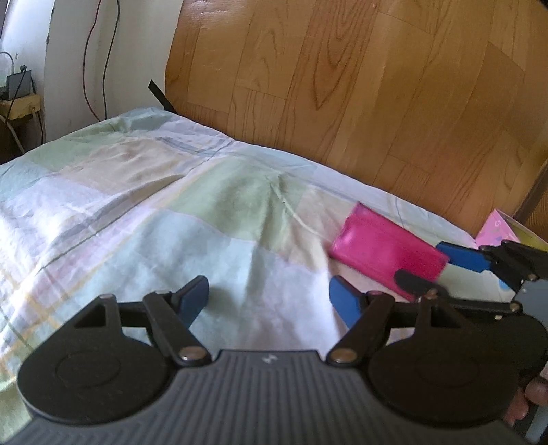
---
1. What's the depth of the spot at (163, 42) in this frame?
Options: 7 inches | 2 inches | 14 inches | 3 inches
14 inches
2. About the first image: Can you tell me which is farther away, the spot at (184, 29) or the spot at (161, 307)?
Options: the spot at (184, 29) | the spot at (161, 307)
the spot at (184, 29)
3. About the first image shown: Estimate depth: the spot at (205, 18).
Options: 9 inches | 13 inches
13 inches
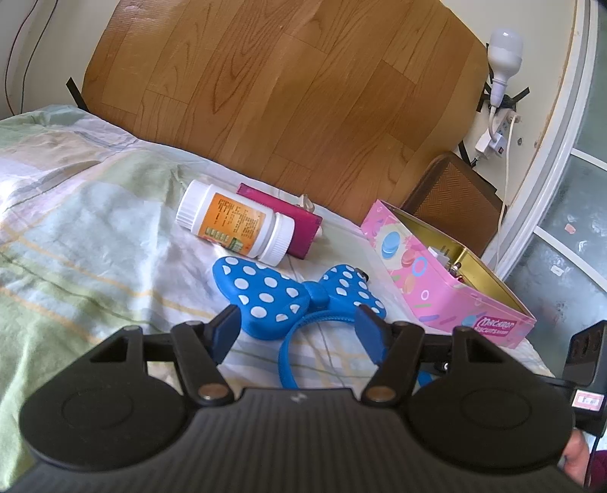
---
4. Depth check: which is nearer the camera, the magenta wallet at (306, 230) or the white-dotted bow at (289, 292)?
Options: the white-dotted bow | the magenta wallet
the white-dotted bow
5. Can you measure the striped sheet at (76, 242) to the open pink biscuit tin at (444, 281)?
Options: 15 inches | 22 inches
15 inches
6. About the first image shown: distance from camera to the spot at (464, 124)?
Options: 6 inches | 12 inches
12 inches
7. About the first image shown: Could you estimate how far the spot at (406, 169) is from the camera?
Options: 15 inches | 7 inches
15 inches
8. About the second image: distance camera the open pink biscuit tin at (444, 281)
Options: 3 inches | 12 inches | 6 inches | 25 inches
12 inches
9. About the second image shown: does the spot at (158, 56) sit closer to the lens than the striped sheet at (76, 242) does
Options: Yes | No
No
